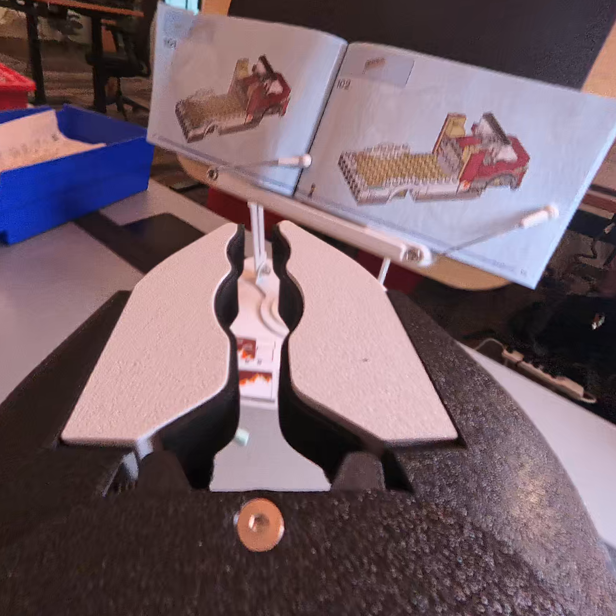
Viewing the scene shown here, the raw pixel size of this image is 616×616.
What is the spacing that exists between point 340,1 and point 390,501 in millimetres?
352

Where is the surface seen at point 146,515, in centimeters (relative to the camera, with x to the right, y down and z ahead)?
(-2.1, 2.6, 5.3)

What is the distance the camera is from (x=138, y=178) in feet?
1.98

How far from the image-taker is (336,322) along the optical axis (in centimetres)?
8.9

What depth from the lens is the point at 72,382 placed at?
0.231ft

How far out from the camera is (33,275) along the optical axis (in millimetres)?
408

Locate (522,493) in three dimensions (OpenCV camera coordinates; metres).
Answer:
(0.030, 0.025, 0.066)

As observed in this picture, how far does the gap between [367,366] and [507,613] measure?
38 mm

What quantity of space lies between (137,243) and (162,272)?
1.529 ft

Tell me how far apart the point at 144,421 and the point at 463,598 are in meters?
0.05

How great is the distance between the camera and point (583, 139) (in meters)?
0.26

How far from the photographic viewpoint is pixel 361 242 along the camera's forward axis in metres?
0.32

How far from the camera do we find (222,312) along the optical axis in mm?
94

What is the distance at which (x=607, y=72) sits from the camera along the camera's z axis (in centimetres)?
25.2

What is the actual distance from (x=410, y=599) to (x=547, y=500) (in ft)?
0.09

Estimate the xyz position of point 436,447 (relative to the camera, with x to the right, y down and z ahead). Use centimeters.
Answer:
(1.9, 2.1, 7.0)

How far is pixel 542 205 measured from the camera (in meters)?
0.28
